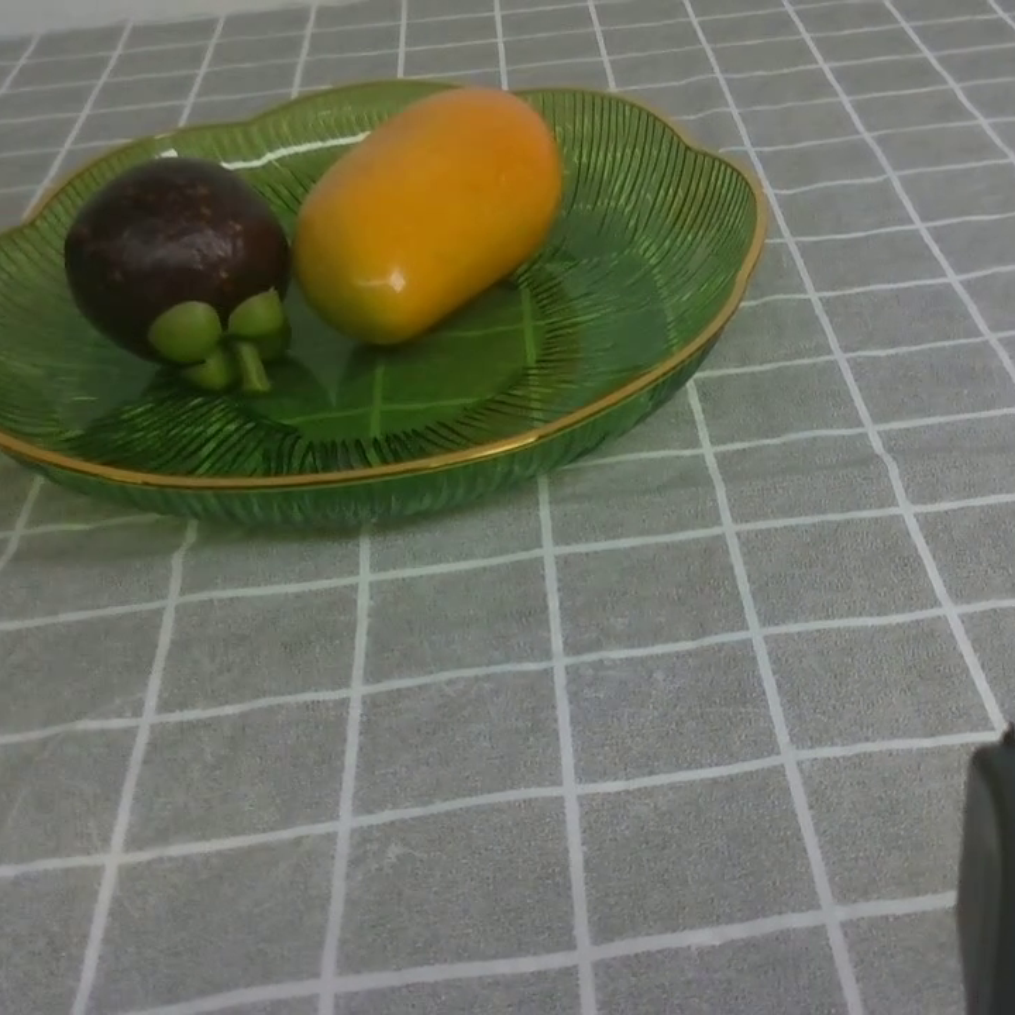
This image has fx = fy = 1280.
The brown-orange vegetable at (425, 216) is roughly 6.1 cm across.
